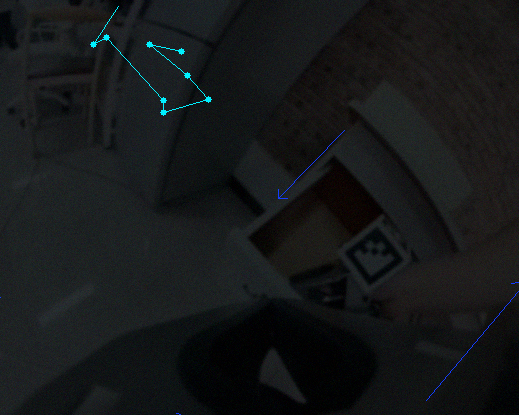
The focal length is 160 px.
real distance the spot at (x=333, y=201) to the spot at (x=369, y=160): 0.159m.
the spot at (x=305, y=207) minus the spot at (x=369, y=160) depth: 0.131m.
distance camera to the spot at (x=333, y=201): 0.405m.
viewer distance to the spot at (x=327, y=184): 0.391m.
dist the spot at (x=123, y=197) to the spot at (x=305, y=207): 0.836m.
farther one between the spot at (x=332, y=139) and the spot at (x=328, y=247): The spot at (x=332, y=139).
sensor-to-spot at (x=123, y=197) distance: 0.687m.
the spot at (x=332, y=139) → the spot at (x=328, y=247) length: 0.637m.
